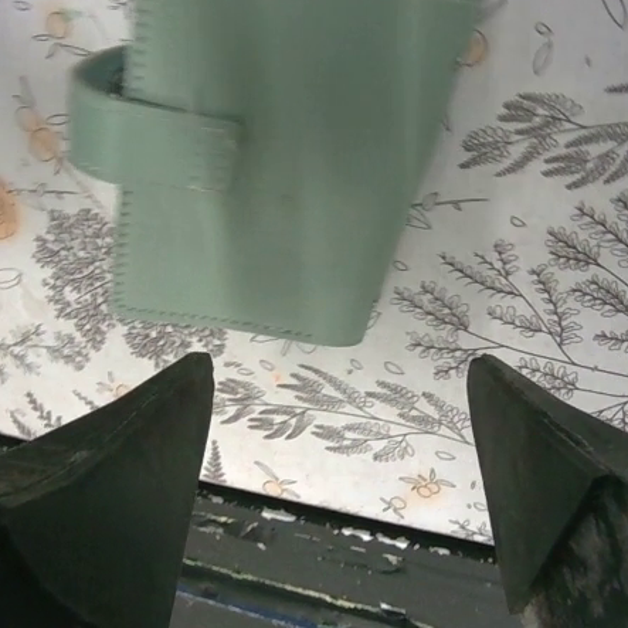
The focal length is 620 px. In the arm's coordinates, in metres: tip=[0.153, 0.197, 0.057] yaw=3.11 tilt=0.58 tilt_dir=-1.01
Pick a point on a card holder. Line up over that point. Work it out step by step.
Card holder: pixel (255, 118)
Spot straight below the gripper: (397, 291)
Error right in the image ≈ -0.028 m
Error up in the image ≈ 0.057 m
Image right, in the arm's axes = (cos(yaw), sin(yaw)) = (cos(3.11), sin(3.11)) = (-1.000, 0.032)
Image up, in the arm's axes = (-sin(yaw), cos(yaw)) = (-0.032, -1.000)
Move = error right × image right + error up × image up = -0.028 × (-1.000, 0.032) + 0.057 × (-0.032, -1.000) = (0.026, -0.058) m
New position = tip + move = (0.153, 0.197) + (0.026, -0.058) = (0.179, 0.139) m
Length of the move = √(0.026² + (-0.058)²) = 0.064 m
Lined up before the move (within 0.02 m)? 0.064 ≥ 0.02, so no
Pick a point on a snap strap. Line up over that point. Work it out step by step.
Snap strap: pixel (143, 142)
Spot straight below the gripper: (397, 291)
Error right in the image ≈ -0.051 m
Error up in the image ≈ 0.052 m
Image right, in the arm's axes = (cos(yaw), sin(yaw)) = (cos(3.11), sin(3.11)) = (-1.000, 0.032)
Image up, in the arm's axes = (-sin(yaw), cos(yaw)) = (-0.032, -1.000)
Move = error right × image right + error up × image up = -0.051 × (-1.000, 0.032) + 0.052 × (-0.032, -1.000) = (0.049, -0.054) m
New position = tip + move = (0.153, 0.197) + (0.049, -0.054) = (0.202, 0.143) m
Length of the move = √(0.049² + (-0.054)²) = 0.073 m
Lined up before the move (within 0.02 m)? 0.073 ≥ 0.02, so no
